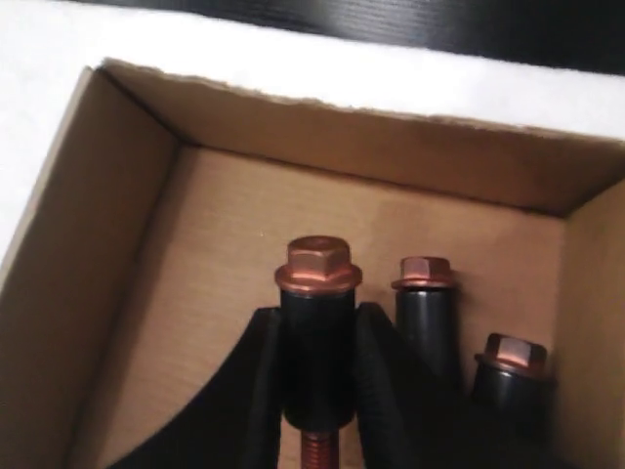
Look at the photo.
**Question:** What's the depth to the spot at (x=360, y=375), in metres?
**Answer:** approximately 0.101 m

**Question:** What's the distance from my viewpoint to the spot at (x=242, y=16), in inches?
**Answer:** approximately 8.6 in

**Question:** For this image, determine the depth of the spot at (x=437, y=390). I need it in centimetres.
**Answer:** approximately 8.1 cm

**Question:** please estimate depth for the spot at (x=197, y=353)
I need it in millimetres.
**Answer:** approximately 170 mm

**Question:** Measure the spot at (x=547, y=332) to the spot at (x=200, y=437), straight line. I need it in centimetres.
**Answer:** approximately 12.6 cm

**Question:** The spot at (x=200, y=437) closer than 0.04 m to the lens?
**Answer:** no

